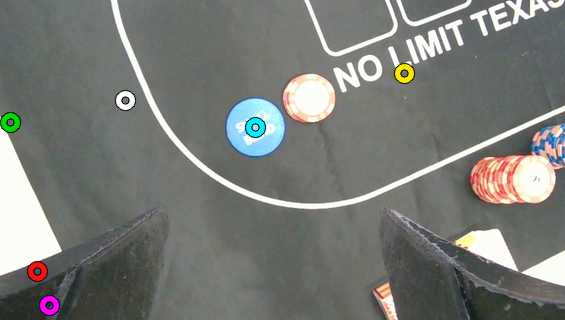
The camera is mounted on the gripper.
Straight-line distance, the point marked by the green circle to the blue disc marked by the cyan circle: 19 centimeters.
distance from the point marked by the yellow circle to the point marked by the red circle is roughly 30 centimeters
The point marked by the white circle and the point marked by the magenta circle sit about 24 centimeters from each other.
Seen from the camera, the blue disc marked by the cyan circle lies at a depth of 30 centimeters.
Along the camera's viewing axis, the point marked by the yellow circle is 32 centimeters out.
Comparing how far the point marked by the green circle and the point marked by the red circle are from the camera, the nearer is the point marked by the red circle.
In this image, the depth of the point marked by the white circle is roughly 29 centimeters.
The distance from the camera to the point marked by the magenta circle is 8 centimeters.
